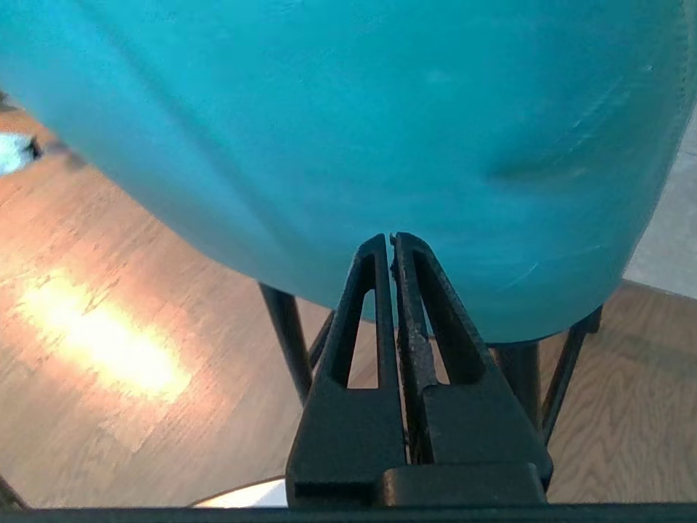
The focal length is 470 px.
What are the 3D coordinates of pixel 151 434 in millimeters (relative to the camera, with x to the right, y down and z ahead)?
(-398, 349, 935)

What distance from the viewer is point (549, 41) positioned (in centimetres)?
9.8

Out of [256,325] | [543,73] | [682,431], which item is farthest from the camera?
[256,325]

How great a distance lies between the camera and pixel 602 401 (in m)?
0.766

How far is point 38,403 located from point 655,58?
50.45 inches

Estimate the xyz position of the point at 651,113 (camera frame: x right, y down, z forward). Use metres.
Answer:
(0.083, -0.040, 0.126)

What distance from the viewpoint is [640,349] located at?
80.2 centimetres

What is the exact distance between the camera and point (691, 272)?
867 mm

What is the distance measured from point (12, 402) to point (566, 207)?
130.5cm

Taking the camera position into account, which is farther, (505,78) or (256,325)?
(256,325)

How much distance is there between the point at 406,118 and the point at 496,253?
7.9 cm

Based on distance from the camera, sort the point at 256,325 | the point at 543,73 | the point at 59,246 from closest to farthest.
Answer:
1. the point at 543,73
2. the point at 256,325
3. the point at 59,246

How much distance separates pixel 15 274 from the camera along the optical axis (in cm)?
137.0

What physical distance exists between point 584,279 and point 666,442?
2.221 feet

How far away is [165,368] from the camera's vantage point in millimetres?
1023

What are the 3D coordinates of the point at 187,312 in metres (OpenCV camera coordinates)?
(-0.381, 0.121, 1.104)

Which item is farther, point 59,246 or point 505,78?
point 59,246

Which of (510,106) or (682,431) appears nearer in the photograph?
(510,106)

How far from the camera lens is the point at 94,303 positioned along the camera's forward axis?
1.208m

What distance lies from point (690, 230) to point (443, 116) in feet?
3.407

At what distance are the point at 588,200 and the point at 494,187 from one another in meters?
0.035

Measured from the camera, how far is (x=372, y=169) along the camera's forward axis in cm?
15.5

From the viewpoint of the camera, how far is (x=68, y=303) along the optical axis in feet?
4.035
